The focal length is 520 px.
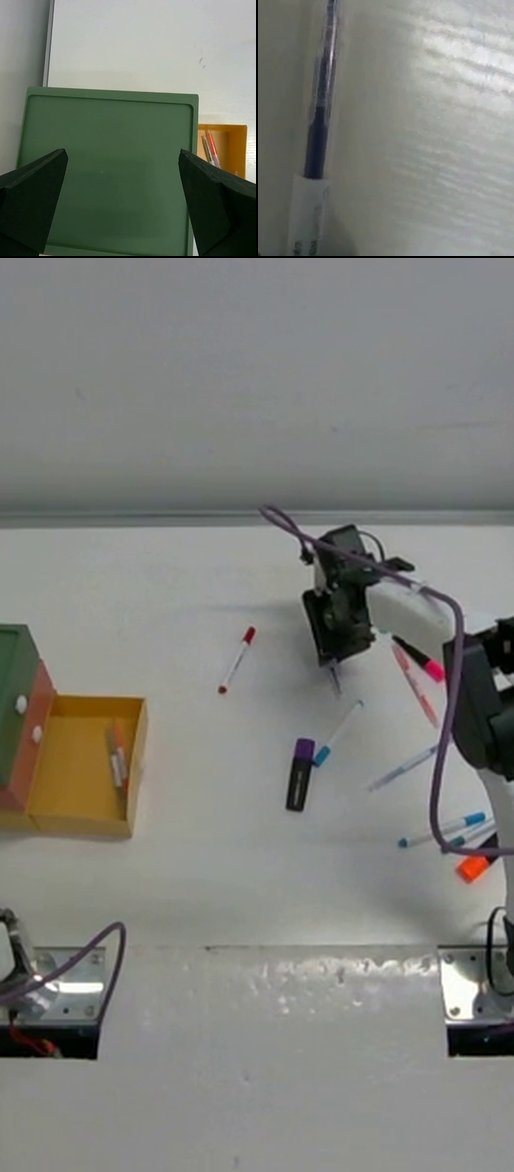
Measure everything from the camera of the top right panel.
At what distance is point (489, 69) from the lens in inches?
5.19

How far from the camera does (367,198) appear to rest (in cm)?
13.9

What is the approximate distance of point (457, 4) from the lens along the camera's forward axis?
12.6cm

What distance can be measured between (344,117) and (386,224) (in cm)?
3.2

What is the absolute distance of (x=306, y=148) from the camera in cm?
13.4

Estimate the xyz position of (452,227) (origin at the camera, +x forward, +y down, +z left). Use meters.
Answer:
(0.144, 0.028, -0.018)

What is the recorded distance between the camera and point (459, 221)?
0.471ft

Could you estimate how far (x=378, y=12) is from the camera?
0.412 ft

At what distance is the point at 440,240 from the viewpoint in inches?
5.70

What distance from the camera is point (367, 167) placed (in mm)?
137

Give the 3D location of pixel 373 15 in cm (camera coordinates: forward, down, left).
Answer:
(12.6, -2.6, 0.3)

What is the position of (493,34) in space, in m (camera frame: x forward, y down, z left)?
(0.129, -0.021, -0.025)

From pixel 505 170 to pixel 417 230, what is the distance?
28mm

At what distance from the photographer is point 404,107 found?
0.436ft
